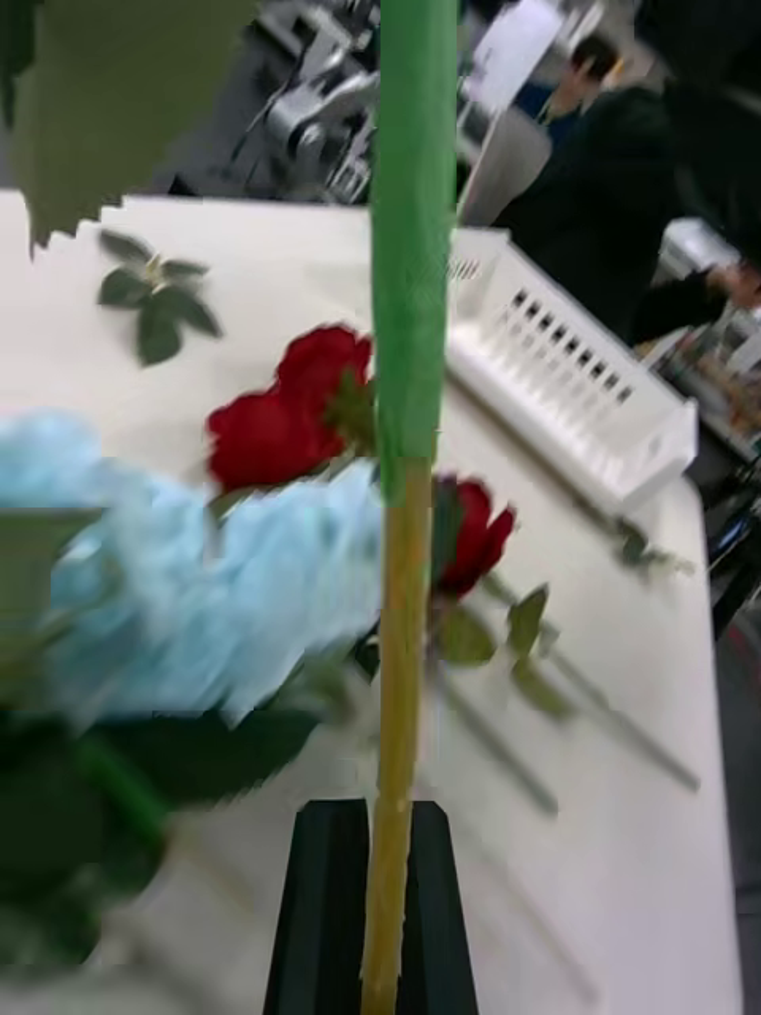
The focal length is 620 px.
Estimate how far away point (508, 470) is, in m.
0.65
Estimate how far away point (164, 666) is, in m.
0.21
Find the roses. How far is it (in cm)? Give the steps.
Position in the image: (287, 422)
Edges: (271, 387), (333, 457)
Size in pixels = √((333 - 271)² + (457 - 387)²) = 94 px
Real size ≈ 5.8 cm
Distance = focal length · real size / size in pixels = 620 · 5.8 / 94 = 38.3 cm
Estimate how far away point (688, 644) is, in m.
0.63
